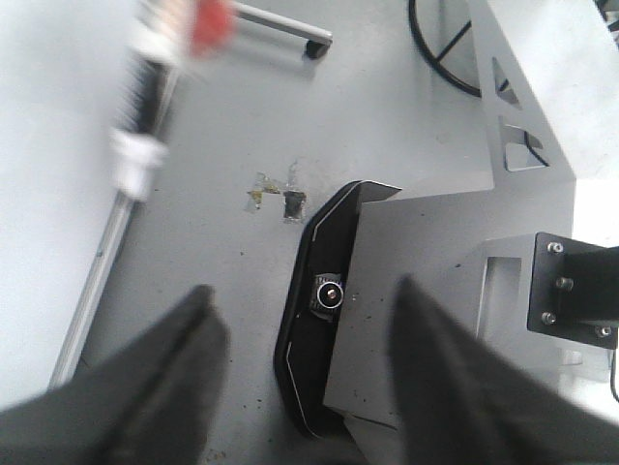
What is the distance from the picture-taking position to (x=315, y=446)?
3.272ft

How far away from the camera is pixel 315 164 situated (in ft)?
3.750

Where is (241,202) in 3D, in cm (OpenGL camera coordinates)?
(-15.9, 1.9, -109.2)

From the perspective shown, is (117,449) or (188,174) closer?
(117,449)

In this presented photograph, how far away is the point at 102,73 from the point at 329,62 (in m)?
0.910

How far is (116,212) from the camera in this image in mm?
396

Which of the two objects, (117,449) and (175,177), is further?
(175,177)

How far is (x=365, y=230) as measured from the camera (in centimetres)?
90.0

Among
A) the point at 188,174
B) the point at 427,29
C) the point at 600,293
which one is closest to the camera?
the point at 600,293

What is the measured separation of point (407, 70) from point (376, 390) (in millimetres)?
846

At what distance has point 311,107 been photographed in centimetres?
117.5

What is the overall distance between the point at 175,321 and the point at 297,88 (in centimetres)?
112.7

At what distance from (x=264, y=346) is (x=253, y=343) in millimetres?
24

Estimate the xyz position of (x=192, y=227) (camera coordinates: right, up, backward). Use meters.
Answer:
(-0.263, -0.036, -1.063)

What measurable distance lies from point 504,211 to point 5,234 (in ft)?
1.601

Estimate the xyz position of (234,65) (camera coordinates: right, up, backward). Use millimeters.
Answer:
(-186, 357, -1167)

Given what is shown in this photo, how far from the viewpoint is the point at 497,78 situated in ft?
1.488

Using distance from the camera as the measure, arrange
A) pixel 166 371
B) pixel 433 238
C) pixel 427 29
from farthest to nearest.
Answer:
pixel 427 29, pixel 433 238, pixel 166 371

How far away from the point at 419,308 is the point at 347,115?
1.112 metres

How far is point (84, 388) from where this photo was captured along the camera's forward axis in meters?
0.074

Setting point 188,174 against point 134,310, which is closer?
point 134,310

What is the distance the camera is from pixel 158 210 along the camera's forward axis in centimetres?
105.9

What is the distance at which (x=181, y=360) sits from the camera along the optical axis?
0.090 meters
